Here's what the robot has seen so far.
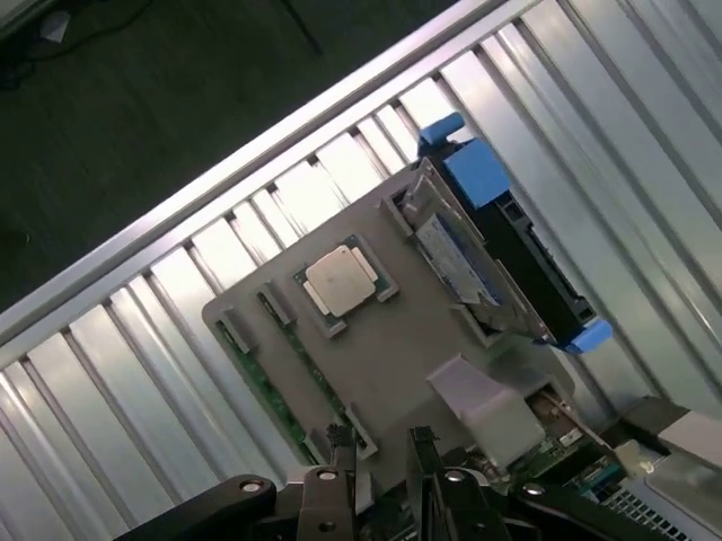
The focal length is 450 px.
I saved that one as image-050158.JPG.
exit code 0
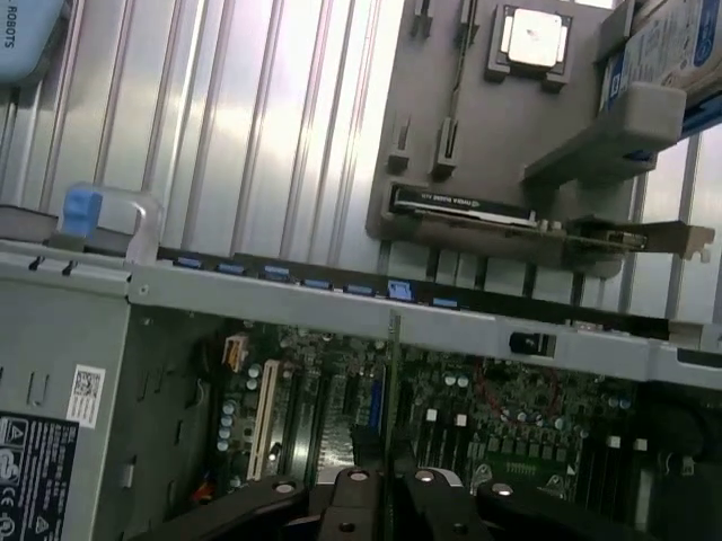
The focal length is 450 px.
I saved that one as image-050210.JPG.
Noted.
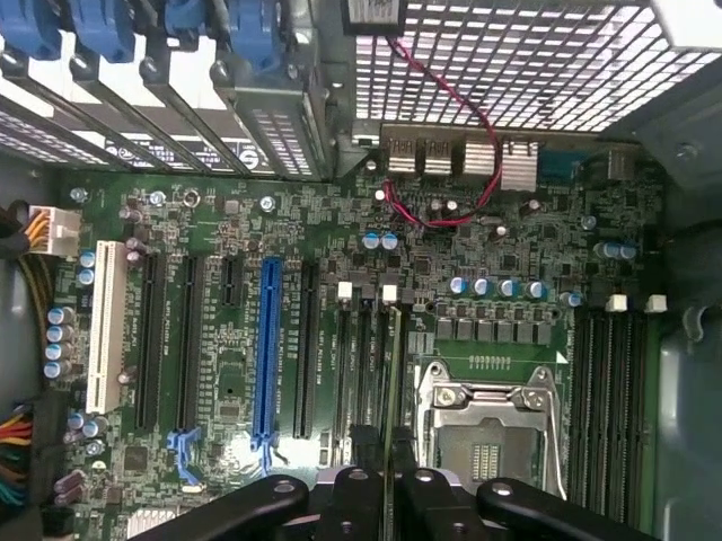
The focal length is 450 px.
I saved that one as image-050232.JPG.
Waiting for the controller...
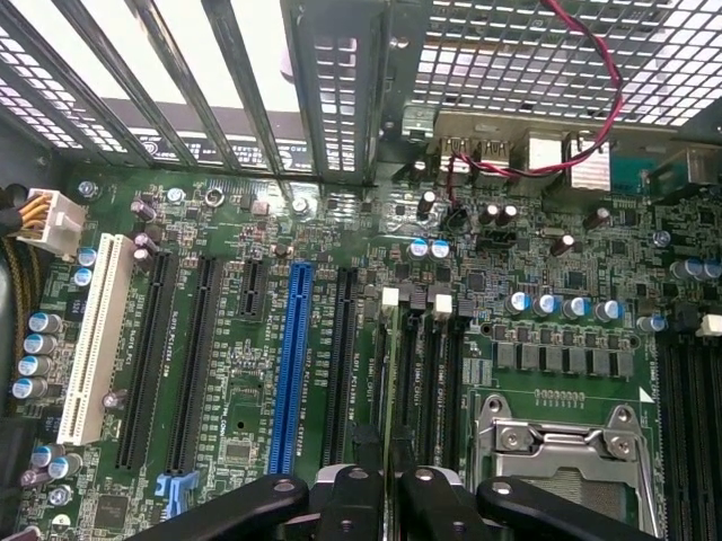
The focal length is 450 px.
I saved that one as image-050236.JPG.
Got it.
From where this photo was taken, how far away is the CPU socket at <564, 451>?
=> 7.1 in.
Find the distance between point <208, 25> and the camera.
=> 4.8 in.
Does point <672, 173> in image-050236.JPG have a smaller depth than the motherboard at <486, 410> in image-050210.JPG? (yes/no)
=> Yes.
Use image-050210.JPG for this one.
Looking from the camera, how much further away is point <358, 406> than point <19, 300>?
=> 5.8 in.
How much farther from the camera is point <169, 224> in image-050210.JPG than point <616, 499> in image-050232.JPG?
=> 4.9 in.
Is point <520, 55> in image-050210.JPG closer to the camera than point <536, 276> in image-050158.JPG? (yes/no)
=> No.
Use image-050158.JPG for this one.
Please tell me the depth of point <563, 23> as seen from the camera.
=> 14.0 in.
